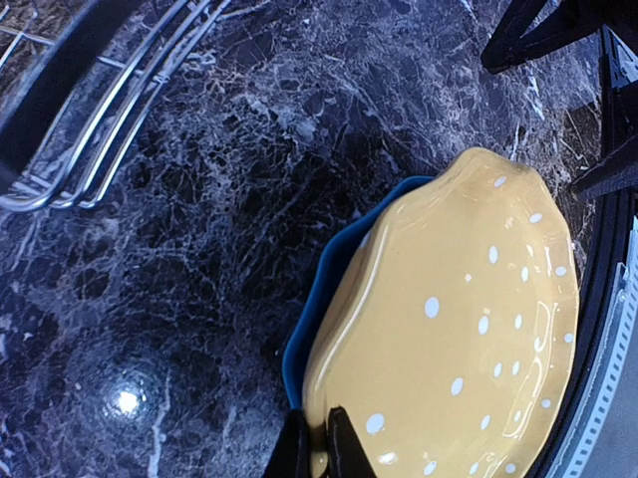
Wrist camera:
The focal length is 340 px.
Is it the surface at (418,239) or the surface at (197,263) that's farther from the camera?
The surface at (197,263).
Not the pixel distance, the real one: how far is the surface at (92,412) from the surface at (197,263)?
95 mm.
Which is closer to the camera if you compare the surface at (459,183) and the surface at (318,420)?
The surface at (318,420).
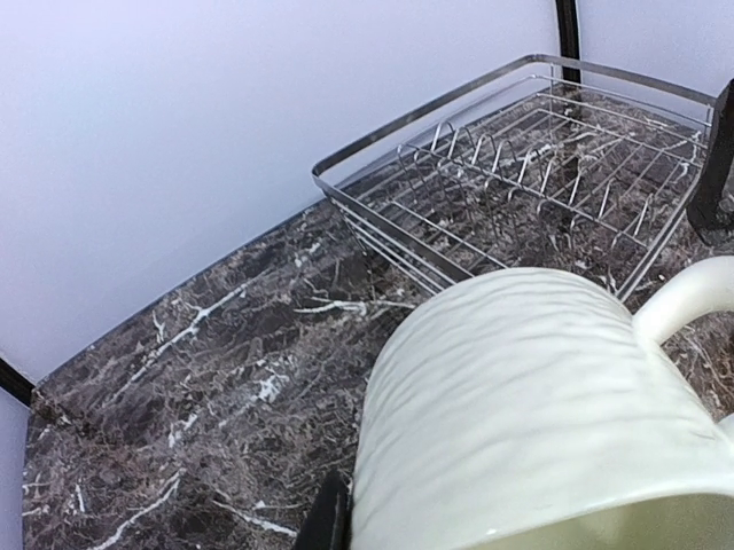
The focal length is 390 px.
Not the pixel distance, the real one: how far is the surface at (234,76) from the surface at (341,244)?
258 mm.
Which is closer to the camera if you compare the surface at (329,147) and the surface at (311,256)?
The surface at (311,256).
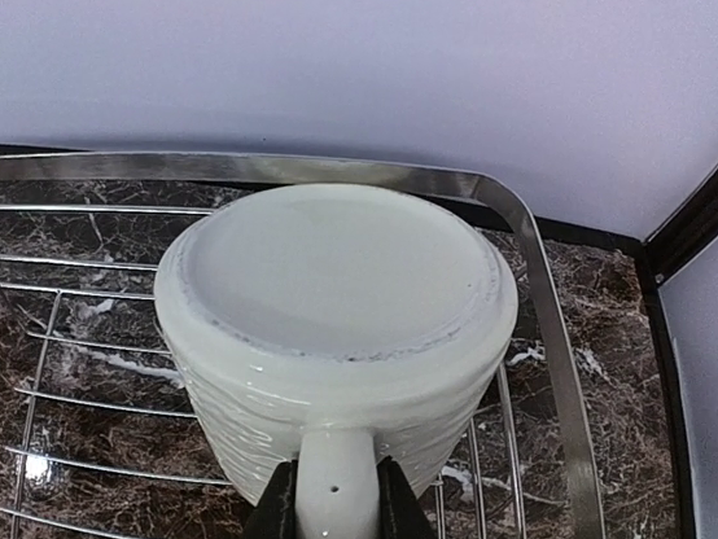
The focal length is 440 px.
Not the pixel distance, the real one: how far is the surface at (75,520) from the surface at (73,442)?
41 mm.
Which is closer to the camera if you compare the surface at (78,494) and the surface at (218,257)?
The surface at (218,257).
